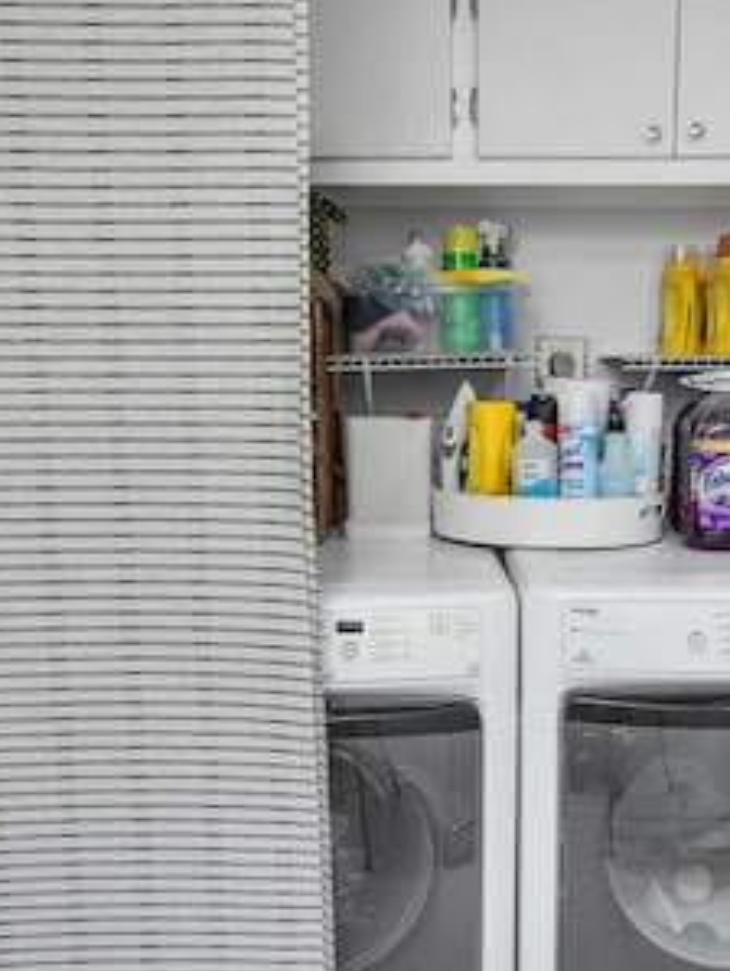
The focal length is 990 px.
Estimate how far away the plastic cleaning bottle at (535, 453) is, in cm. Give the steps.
Edges: (535, 420), (535, 497)
Actual size ≈ 12.7 cm
Size in pixels = 497 - 420 = 77 px
Depth = focal length * actual size / size in pixels = 990 * 12.7 / 77 = 163.3 cm
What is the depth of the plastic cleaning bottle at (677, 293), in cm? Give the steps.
Edges: (682, 244), (679, 357)
Actual size ≈ 21.3 cm
Size in pixels = sqrt((682 - 679)^2 + (357 - 244)^2) = 113 px
Depth = focal length * actual size / size in pixels = 990 * 21.3 / 113 = 186.6 cm
